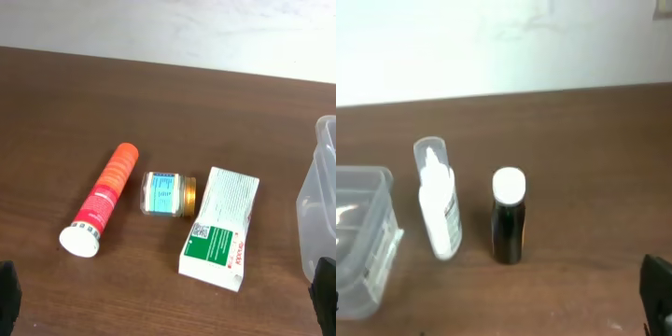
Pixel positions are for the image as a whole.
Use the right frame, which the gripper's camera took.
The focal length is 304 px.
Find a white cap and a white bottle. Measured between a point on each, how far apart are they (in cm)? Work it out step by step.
White cap: pixel (509, 186), depth: about 27.5 cm
White bottle: pixel (438, 198), depth: about 28.7 cm
Offset across the image: about 6.7 cm
Depth offset = 28.7 - 27.5 = 1.2 cm
Total distance = sqrt(offset across the image^2 + depth offset^2) = sqrt(6.7^2 + 1.2^2) = 6.8 cm
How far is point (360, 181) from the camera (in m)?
0.341
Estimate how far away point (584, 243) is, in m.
0.349
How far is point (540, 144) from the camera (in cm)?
49.9
